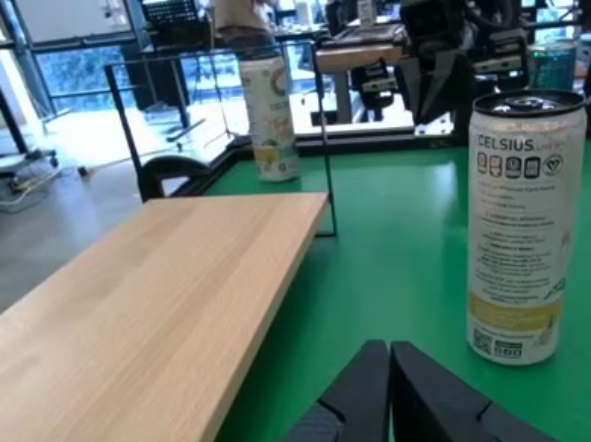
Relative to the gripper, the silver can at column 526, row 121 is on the right.
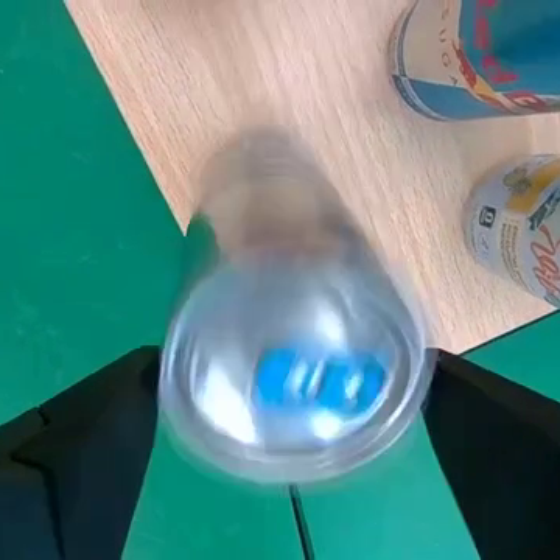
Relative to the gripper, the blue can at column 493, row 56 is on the right.
